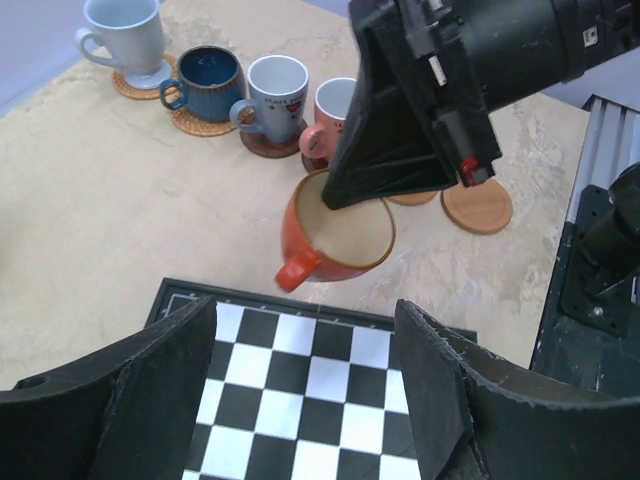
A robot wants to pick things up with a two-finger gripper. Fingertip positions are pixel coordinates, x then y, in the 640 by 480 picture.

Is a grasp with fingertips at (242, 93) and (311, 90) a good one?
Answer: Yes

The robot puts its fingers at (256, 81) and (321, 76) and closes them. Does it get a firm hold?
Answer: No

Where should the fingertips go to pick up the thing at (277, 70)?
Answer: [[241, 97], [313, 96]]

